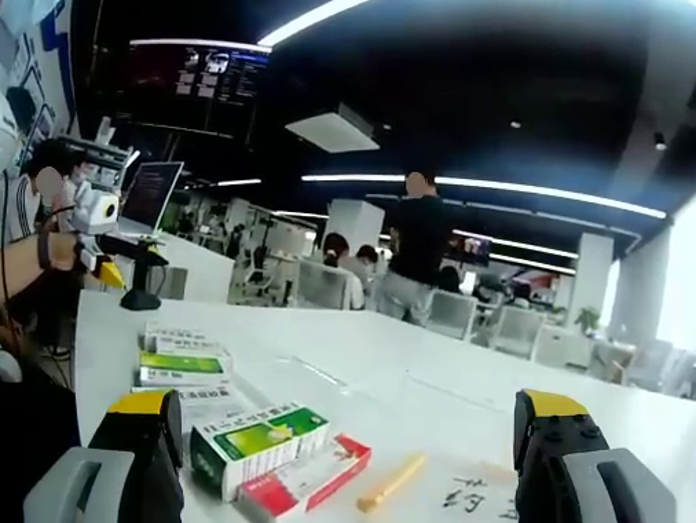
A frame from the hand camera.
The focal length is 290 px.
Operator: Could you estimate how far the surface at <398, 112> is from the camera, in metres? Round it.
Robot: ~3.13m
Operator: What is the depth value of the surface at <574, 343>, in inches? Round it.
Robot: ~98in
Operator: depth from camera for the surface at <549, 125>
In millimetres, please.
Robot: ~2344mm
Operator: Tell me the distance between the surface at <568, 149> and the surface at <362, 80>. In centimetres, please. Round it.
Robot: ~255cm
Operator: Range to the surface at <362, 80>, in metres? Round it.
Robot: ~2.66m
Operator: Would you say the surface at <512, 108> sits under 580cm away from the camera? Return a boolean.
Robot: True
